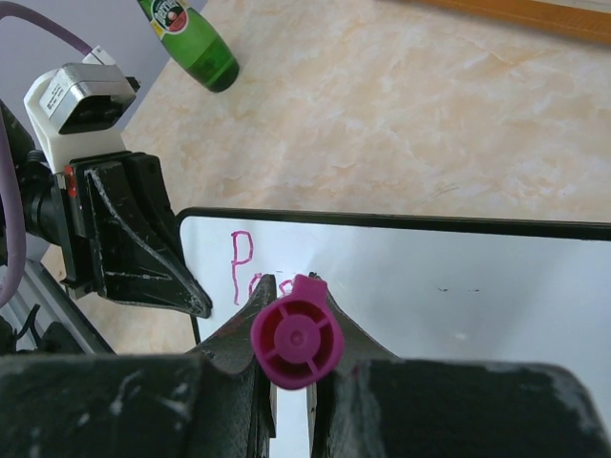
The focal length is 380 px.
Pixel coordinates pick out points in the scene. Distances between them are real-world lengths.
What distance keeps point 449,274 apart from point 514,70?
267 millimetres

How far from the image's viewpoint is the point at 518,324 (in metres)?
0.15

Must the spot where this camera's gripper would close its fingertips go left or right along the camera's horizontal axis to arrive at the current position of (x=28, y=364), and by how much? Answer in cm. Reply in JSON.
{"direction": "left", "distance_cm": 2.4}

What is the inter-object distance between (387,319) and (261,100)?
1.280 ft

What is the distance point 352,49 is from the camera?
1.457ft

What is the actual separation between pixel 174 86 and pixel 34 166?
1.332 feet

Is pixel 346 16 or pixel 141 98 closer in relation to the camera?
pixel 346 16

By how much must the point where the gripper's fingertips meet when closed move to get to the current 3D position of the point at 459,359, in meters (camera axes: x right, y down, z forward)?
(0.074, 0.037, 0.019)

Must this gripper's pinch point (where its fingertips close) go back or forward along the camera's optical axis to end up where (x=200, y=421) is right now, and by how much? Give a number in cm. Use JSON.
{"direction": "back", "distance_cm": 11.7}

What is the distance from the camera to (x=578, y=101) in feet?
0.96

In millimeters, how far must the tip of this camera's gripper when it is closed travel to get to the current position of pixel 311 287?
25

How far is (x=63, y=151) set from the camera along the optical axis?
24.1 cm

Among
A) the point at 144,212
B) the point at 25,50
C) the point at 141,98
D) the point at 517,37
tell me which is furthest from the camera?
the point at 141,98

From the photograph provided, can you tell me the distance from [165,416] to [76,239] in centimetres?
26.9

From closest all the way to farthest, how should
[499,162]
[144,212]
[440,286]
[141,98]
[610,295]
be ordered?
[610,295] < [440,286] < [144,212] < [499,162] < [141,98]

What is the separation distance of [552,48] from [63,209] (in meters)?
0.41

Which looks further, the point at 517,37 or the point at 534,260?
the point at 517,37

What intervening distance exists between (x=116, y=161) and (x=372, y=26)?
13.48 inches

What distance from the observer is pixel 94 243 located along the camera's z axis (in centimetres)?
25.6

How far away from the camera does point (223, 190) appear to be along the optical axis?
0.46m

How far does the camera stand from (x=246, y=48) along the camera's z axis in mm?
557

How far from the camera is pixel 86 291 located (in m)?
0.27

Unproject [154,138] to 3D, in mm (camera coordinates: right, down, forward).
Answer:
(-239, -148, 589)

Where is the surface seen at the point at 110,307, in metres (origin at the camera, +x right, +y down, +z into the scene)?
(-0.254, 0.098, 0.483)

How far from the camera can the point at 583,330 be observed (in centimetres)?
13.9

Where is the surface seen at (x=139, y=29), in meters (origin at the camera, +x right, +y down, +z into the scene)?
(-0.296, -0.363, 0.660)

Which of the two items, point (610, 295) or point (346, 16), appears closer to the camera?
point (610, 295)
